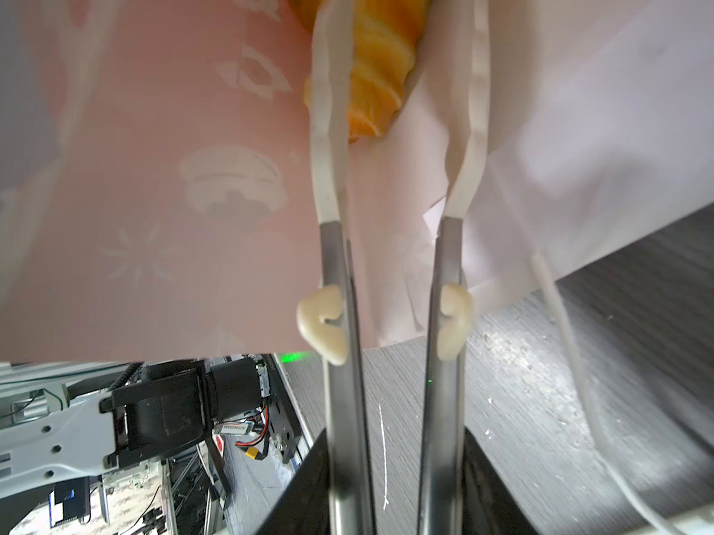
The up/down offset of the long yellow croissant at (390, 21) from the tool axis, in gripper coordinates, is 11.9 cm up.
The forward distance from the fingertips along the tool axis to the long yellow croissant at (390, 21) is 9.9 cm.
